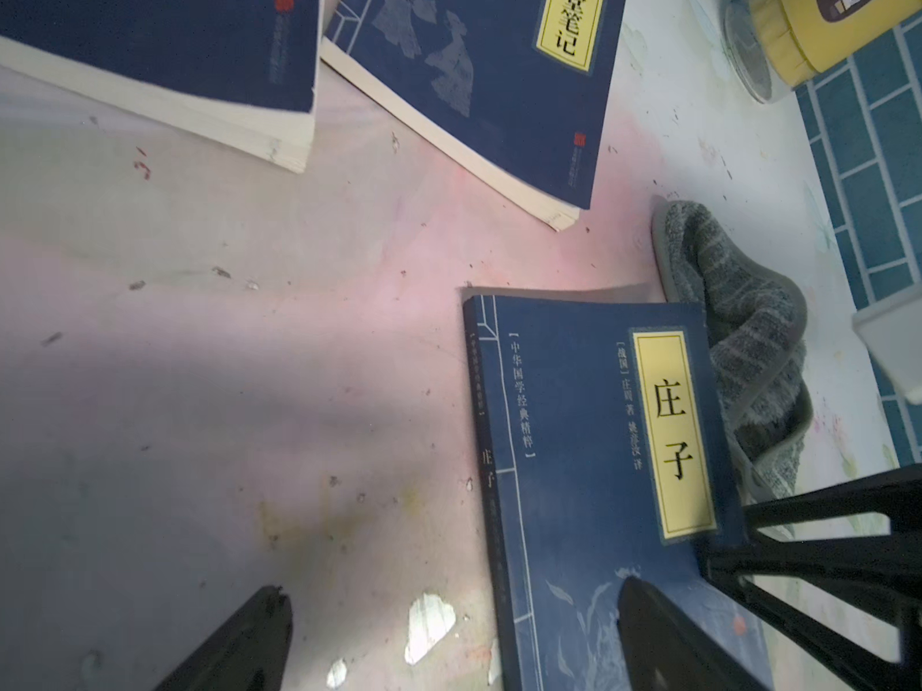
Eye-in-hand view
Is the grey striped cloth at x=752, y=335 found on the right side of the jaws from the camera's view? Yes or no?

yes

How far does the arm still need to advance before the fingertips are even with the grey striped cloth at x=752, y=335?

approximately 143 mm

